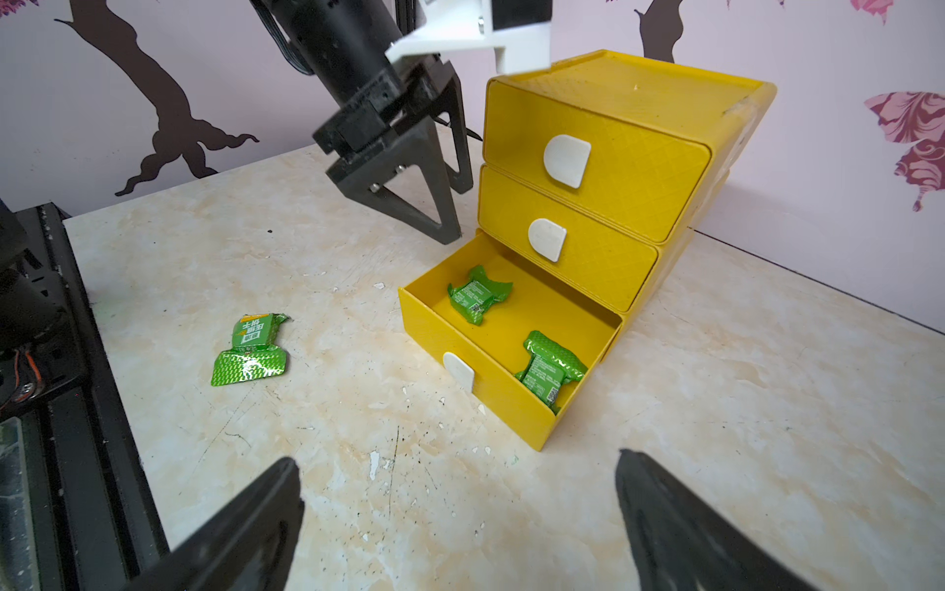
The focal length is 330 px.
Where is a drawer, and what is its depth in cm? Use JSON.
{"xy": [605, 261], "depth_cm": 29.3}
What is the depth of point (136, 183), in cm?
59.0
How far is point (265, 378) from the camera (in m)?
0.33
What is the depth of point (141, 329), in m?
0.37
